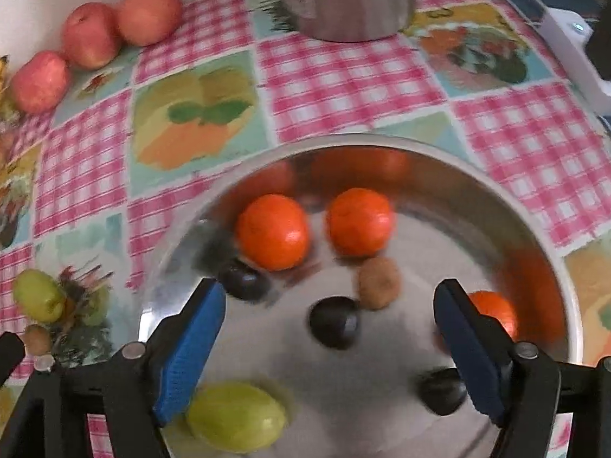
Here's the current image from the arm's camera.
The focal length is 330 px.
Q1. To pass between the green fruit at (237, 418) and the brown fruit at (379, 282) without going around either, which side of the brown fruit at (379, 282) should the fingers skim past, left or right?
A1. left

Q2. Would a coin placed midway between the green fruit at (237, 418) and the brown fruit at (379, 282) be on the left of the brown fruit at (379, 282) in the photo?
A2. yes

